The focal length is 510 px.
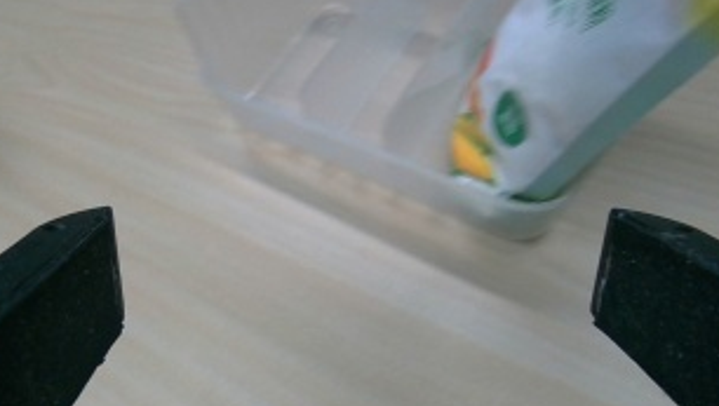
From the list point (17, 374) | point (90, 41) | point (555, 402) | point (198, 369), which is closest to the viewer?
point (17, 374)

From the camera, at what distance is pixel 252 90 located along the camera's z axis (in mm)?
355

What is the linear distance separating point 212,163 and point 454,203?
16.3 centimetres

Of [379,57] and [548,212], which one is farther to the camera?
[379,57]

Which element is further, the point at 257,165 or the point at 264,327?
the point at 257,165

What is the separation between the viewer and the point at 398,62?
0.350m

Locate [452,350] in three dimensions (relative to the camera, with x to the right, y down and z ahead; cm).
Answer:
(4.5, 7.2, 25.6)

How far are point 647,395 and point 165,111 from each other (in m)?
0.333

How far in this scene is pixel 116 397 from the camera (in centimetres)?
26.5

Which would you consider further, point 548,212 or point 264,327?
point 264,327

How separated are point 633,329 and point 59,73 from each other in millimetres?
450

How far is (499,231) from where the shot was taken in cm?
27.0

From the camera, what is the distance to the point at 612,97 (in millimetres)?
190

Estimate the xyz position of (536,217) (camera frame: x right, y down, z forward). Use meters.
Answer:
(0.080, 0.006, 0.241)

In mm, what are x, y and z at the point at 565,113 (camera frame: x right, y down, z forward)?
(80, -35, 208)

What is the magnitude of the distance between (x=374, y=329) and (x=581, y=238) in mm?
117

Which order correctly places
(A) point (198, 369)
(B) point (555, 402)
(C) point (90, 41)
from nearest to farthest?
1. (B) point (555, 402)
2. (A) point (198, 369)
3. (C) point (90, 41)

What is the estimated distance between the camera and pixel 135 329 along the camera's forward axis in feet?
0.924

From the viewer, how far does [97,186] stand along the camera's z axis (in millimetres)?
338

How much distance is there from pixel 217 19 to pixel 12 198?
0.650 feet

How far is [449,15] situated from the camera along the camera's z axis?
1.099 feet

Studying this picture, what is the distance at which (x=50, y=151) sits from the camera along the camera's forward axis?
1.185 ft

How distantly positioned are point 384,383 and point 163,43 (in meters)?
0.316
